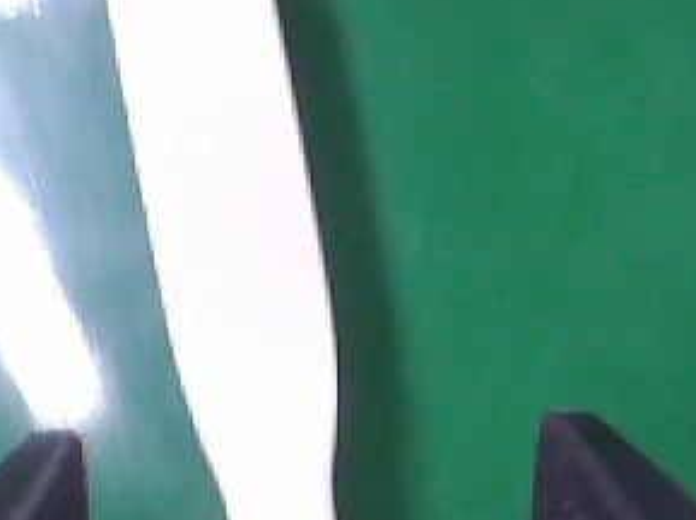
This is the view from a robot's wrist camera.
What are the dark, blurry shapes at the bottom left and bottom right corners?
They appear to be the tips of the gripper's fingers.
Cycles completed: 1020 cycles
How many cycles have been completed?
1020 cycles
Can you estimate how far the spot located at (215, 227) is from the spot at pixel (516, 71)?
105mm
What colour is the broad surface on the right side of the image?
Green
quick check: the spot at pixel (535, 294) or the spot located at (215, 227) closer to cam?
the spot located at (215, 227)
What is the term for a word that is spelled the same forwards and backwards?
Such a word is called a palindrome.
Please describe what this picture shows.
The picture shows a close, blurry view of a long white strip casting a shadow on a green surface, with bright glare at the left and dark gripper tips in the lower corners.
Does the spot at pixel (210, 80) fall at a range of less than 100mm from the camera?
no
